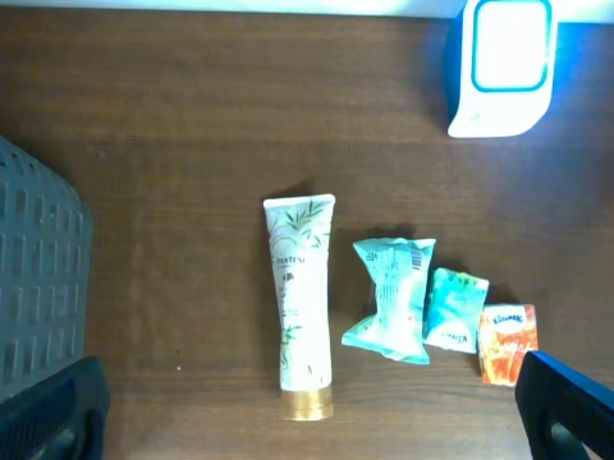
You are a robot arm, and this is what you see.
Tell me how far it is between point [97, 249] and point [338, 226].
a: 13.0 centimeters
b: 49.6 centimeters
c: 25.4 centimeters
c
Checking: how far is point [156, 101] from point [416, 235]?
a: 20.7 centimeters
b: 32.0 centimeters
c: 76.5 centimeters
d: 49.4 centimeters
b
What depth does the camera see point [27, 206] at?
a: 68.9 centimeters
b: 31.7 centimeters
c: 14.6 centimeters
b
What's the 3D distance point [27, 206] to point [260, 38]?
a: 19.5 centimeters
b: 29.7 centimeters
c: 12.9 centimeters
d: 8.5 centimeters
b
